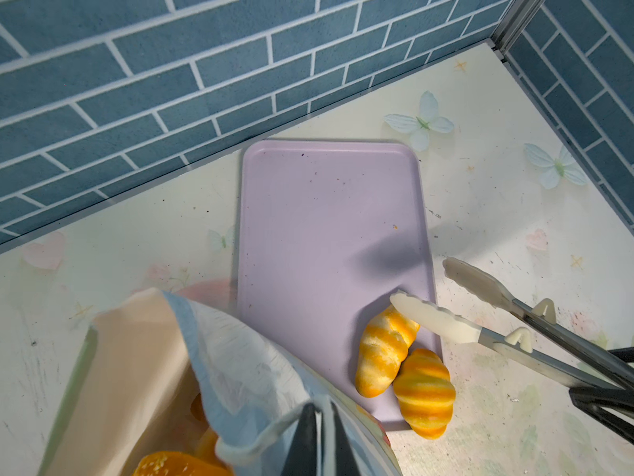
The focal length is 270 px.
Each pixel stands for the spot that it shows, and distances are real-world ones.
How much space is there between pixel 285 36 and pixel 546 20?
491mm

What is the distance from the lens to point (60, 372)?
322 millimetres

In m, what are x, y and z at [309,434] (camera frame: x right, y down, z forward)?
(-0.002, 0.053, 0.072)

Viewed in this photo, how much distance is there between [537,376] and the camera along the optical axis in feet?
1.177

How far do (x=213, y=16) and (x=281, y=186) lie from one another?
188 mm

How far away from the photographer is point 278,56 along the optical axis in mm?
357

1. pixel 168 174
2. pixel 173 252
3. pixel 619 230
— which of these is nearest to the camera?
pixel 173 252

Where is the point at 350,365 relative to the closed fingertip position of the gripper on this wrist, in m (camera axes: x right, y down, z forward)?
(0.045, 0.100, 0.250)

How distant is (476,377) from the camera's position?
0.352 metres

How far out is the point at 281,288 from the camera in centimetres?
36.3

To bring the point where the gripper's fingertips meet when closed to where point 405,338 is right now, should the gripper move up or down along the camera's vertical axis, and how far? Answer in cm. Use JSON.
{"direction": "down", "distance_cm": 6.2}

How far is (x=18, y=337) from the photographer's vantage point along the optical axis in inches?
13.00

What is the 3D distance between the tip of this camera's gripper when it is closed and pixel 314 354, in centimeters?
26.6

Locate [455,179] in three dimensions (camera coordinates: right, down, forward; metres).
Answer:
(0.225, -0.086, 0.441)

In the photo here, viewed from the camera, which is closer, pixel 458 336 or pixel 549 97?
pixel 458 336

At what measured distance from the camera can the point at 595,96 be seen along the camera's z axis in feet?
1.559

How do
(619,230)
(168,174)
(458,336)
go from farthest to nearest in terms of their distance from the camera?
(619,230), (168,174), (458,336)

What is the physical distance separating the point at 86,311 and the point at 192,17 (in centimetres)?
34.5

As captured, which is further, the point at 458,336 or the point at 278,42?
the point at 278,42

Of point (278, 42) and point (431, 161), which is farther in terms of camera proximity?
point (431, 161)

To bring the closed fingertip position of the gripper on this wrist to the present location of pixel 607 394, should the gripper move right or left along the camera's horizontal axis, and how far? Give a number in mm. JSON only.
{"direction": "right", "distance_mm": 214}

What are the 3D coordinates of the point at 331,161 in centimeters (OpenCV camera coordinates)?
(2.3, -10.8, 42.5)

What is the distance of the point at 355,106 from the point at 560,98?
0.395 meters

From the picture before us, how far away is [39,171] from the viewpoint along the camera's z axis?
1.067 feet

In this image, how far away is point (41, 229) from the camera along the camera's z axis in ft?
1.298

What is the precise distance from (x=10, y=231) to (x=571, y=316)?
81.5 centimetres

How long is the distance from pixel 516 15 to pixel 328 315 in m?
0.603
